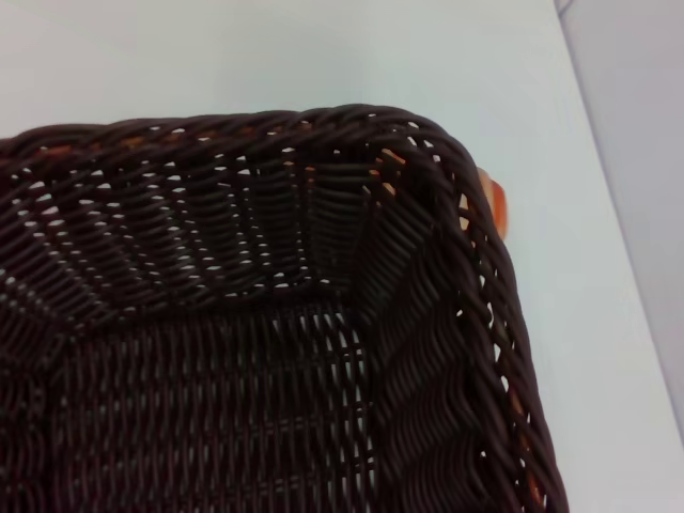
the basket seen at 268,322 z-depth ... 36.7 centimetres
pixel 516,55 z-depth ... 53.2 centimetres
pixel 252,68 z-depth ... 43.4 centimetres
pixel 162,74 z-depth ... 41.5 centimetres
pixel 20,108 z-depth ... 37.7 centimetres
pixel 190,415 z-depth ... 33.7 centimetres
